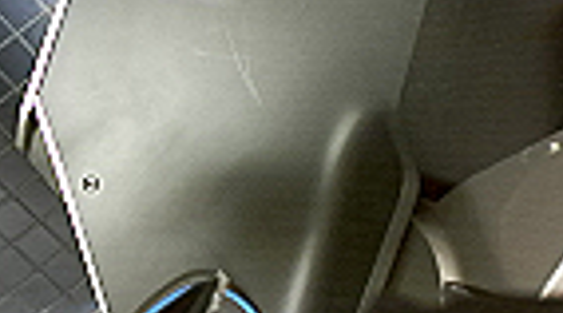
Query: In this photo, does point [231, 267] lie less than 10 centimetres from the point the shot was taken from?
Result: no
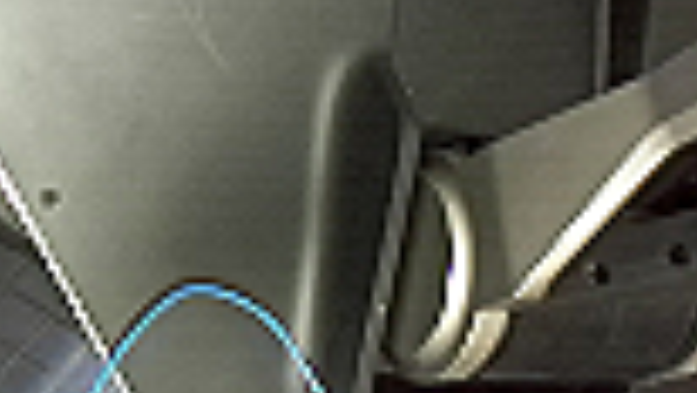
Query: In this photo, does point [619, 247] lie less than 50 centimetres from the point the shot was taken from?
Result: yes
